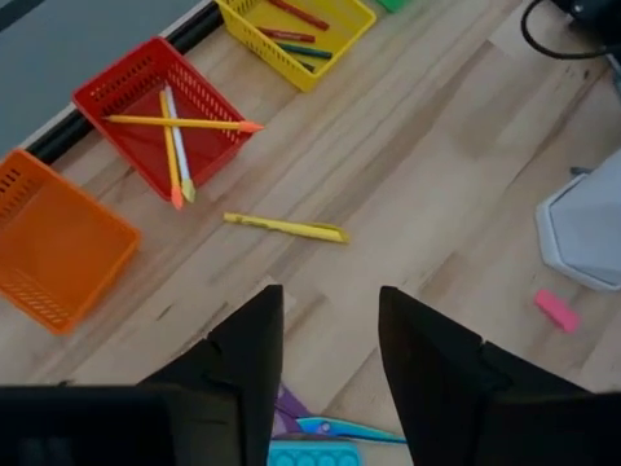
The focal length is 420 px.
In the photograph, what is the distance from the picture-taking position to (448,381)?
69 mm

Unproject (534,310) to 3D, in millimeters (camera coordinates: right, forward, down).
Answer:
(251, 473, 86)

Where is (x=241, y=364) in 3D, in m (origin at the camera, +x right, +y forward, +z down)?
(-0.011, 0.064, 0.020)

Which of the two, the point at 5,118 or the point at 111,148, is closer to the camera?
the point at 111,148

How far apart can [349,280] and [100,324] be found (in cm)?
25.9

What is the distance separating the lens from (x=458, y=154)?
0.507m

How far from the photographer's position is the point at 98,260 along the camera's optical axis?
41.9 centimetres

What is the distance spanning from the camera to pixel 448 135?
1.677 feet

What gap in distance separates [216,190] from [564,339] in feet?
1.377

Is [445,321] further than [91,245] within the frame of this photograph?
No

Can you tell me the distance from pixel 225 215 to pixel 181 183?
0.067 metres

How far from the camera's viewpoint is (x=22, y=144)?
1.413 feet

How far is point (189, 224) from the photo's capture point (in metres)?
0.444

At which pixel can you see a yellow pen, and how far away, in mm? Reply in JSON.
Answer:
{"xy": [285, 227], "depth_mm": 449}

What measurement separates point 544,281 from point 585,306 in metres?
0.055

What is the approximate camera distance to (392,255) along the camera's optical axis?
466mm

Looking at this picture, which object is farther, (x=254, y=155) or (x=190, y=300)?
(x=254, y=155)

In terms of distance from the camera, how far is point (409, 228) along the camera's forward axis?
1.563 feet
